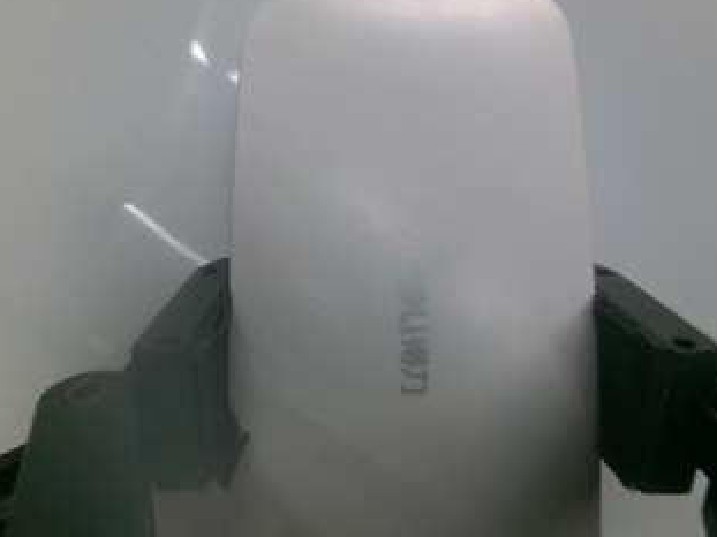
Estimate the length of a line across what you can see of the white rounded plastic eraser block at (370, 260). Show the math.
Physical size ≈ 5.9 cm
Opposite edges: (234, 260), (589, 260)
Size in pixels = 589 − 234 = 355 px
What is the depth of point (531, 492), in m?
0.075
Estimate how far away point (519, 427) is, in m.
0.075
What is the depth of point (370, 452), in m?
0.078
